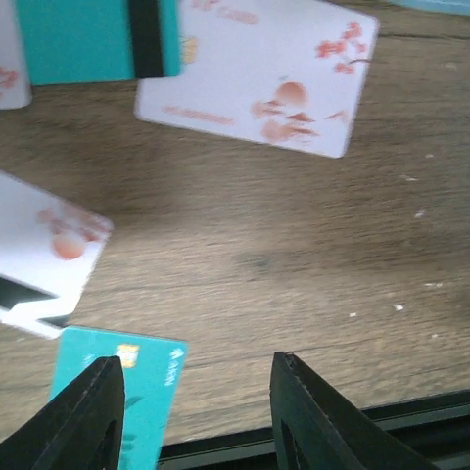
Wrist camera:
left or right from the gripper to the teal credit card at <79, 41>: left
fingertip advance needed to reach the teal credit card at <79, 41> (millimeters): 72
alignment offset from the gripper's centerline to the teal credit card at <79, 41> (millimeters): left 40; up 78
